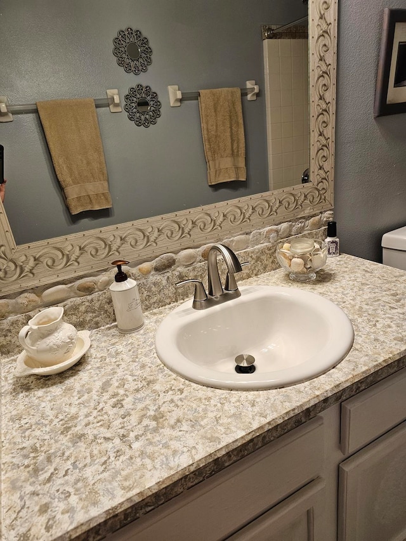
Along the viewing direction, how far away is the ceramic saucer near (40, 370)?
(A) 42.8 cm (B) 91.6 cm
(B) 91.6 cm
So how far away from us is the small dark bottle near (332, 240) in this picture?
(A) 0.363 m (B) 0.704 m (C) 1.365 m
(C) 1.365 m
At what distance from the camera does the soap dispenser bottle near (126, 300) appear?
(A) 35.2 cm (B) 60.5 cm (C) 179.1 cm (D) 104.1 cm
(D) 104.1 cm
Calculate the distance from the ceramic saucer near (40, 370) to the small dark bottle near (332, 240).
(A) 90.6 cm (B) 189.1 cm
(A) 90.6 cm
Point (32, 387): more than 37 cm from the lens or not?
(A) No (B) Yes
(B) Yes
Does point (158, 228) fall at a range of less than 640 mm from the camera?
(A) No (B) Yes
(A) No
